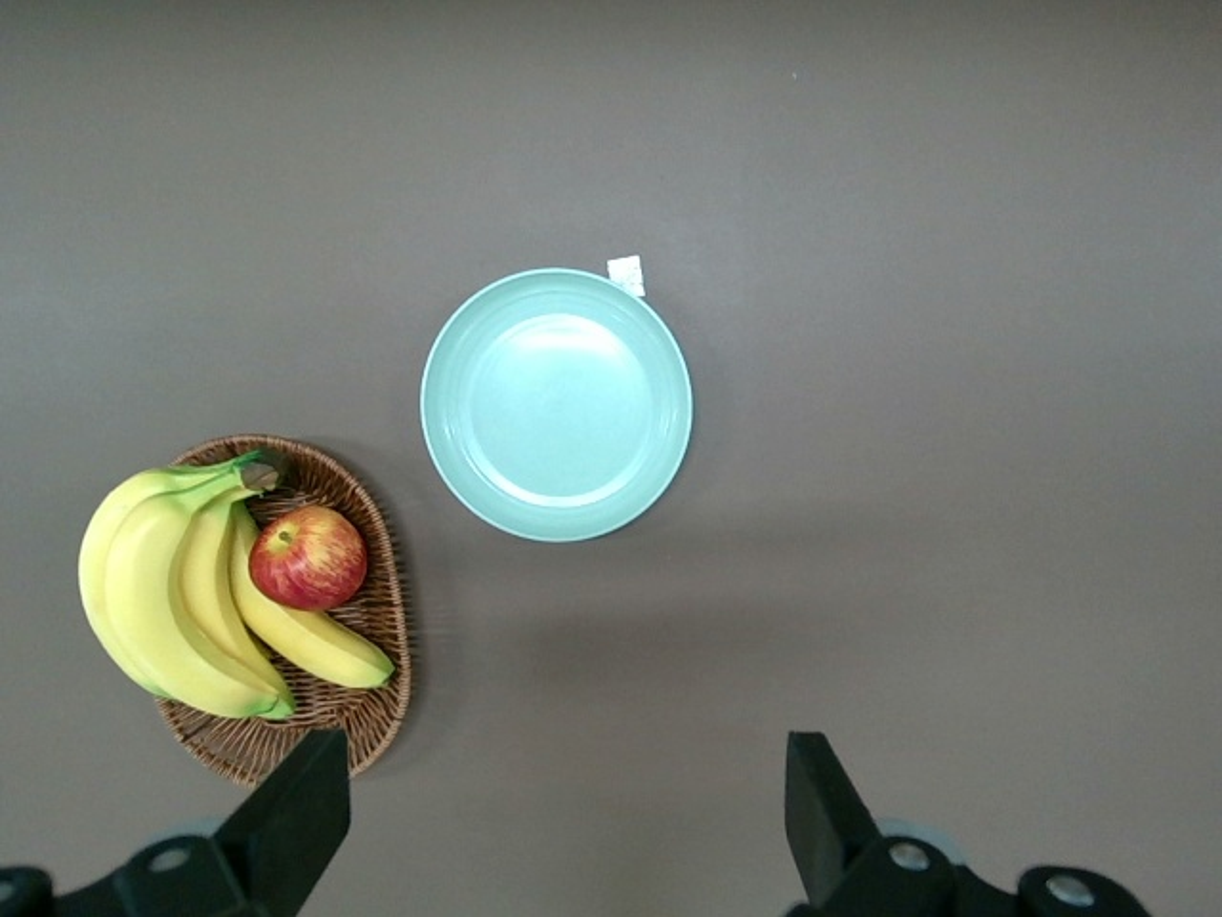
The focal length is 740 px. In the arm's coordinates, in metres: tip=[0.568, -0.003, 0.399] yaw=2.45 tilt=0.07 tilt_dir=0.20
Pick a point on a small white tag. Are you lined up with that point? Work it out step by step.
Small white tag: pixel (625, 272)
Where the gripper would land: (626, 474)
Gap right in the picture ≈ 0.001 m
Gap up in the picture ≈ 0.150 m
Picture right, in the arm's axes = (cos(yaw), sin(yaw)) = (cos(2.45), sin(2.45)) = (-0.770, 0.638)
Picture up, in the arm's axes = (-sin(yaw), cos(yaw)) = (-0.638, -0.770)
Move = gap right × picture right + gap up × picture up = 0.001 × (-0.770, 0.638) + 0.150 × (-0.638, -0.770) = (-0.096, -0.115) m
Target = tip + move = (0.568, -0.003) + (-0.096, -0.115) = (0.472, -0.118) m
Distance to move = √((-0.096)² + (-0.115)²) = 0.150 m
Lined up (within 0.02 m)? 0.150 ≥ 0.02, so no
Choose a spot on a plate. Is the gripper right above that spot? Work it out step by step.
Plate: pixel (558, 386)
Where the gripper would land: (626, 474)
Gap right in the picture ≈ -0.050 m
Gap up in the picture ≈ 0.066 m
Picture right, in the arm's axes = (cos(yaw), sin(yaw)) = (cos(2.45), sin(2.45)) = (-0.770, 0.638)
Picture up, in the arm's axes = (-sin(yaw), cos(yaw)) = (-0.638, -0.770)
Move = gap right × picture right + gap up × picture up = -0.050 × (-0.770, 0.638) + 0.066 × (-0.638, -0.770) = (-0.004, -0.083) m
Target = tip + move = (0.568, -0.003) + (-0.004, -0.083) = (0.564, -0.086) m
Distance to move = √((-0.004)² + (-0.083)²) = 0.083 m
Lined up (within 0.02 m)? 0.083 ≥ 0.02, so no
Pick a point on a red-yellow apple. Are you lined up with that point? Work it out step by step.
Red-yellow apple: pixel (308, 558)
Where the gripper would land: (626, 474)
Gap right in the picture ≈ -0.220 m
Gap up in the picture ≈ -0.047 m
Picture right, in the arm's axes = (cos(yaw), sin(yaw)) = (cos(2.45), sin(2.45)) = (-0.770, 0.638)
Picture up, in the arm's axes = (-sin(yaw), cos(yaw)) = (-0.638, -0.770)
Move = gap right × picture right + gap up × picture up = -0.220 × (-0.770, 0.638) + (-0.047) × (-0.638, -0.770) = (0.199, -0.104) m
Target = tip + move = (0.568, -0.003) + (0.199, -0.104) = (0.767, -0.107) m
Distance to move = √(0.199² + (-0.104)²) = 0.225 m
Lined up (within 0.02 m)? 0.225 ≥ 0.02, so no
